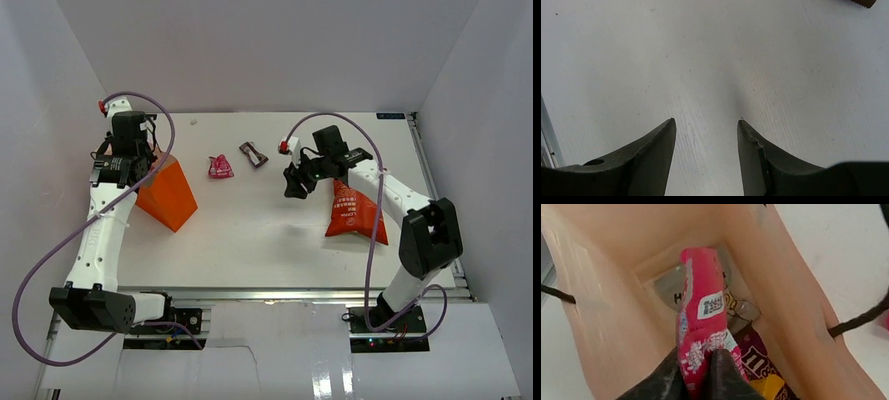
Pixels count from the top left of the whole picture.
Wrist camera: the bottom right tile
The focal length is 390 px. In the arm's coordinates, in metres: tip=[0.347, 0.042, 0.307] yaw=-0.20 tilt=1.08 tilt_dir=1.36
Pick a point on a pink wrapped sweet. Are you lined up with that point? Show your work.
Pink wrapped sweet: pixel (701, 302)
Spot straight below the gripper: (702, 356)
Error right in the picture ≈ 0.001 m
Error up in the picture ≈ 0.017 m
Picture right, in the arm's axes = (cos(yaw), sin(yaw)) = (cos(-0.20), sin(-0.20)) = (0.980, -0.199)
Picture up, in the arm's axes = (-sin(yaw), cos(yaw)) = (0.199, 0.980)
Move = error right × picture right + error up × picture up = 0.001 × (0.980, -0.199) + 0.017 × (0.199, 0.980) = (0.004, 0.016) m
Goal = tip + move = (0.347, 0.042) + (0.004, 0.016) = (0.351, 0.058) m
Distance to move = √(0.004² + 0.016²) = 0.016 m
Lined up (within 0.02 m)? 0.016 < 0.02, so yes
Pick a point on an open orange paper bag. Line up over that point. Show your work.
Open orange paper bag: pixel (606, 222)
Spot straight below the gripper: (702, 356)
Error right in the picture ≈ -0.068 m
Error up in the picture ≈ 0.098 m
Picture right, in the arm's axes = (cos(yaw), sin(yaw)) = (cos(-0.20), sin(-0.20)) = (0.980, -0.199)
Picture up, in the arm's axes = (-sin(yaw), cos(yaw)) = (0.199, 0.980)
Move = error right × picture right + error up × picture up = -0.068 × (0.980, -0.199) + 0.098 × (0.199, 0.980) = (-0.047, 0.110) m
Goal = tip + move = (0.347, 0.042) + (-0.047, 0.110) = (0.300, 0.152) m
Distance to move = √((-0.047)² + 0.110²) = 0.120 m
Lined up before moving (within 0.02 m)? 0.120 ≥ 0.02, so no
